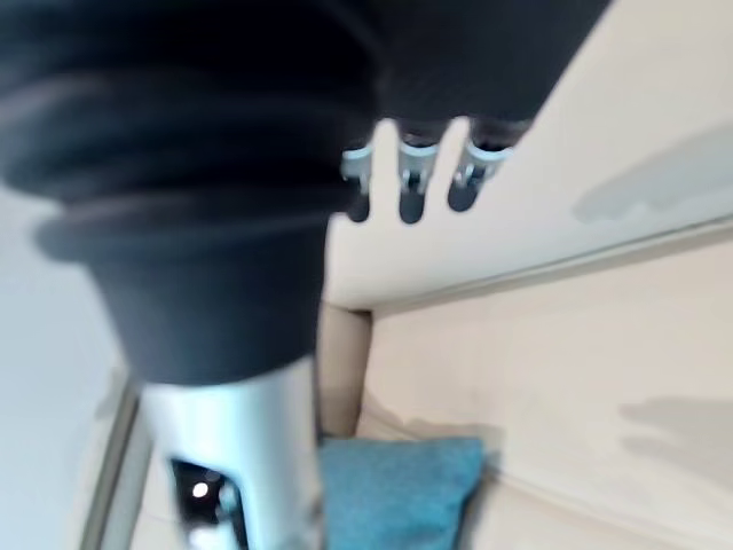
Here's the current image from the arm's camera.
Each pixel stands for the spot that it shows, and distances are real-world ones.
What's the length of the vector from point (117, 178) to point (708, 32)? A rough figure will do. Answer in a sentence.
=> It comes to 0.25 metres.
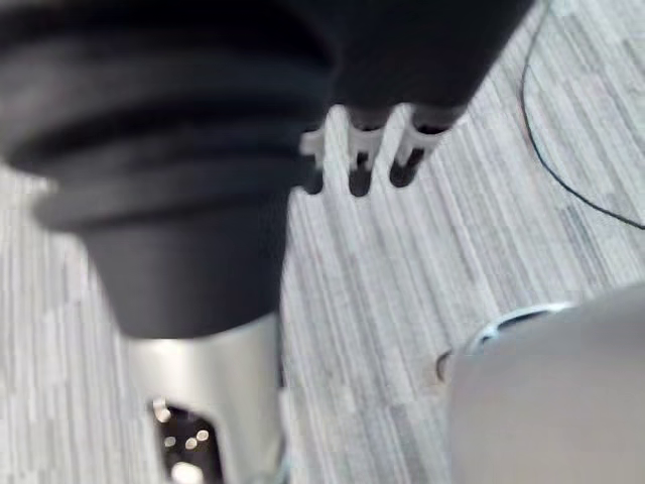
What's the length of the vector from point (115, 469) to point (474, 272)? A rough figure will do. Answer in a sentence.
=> It comes to 1.04 metres.
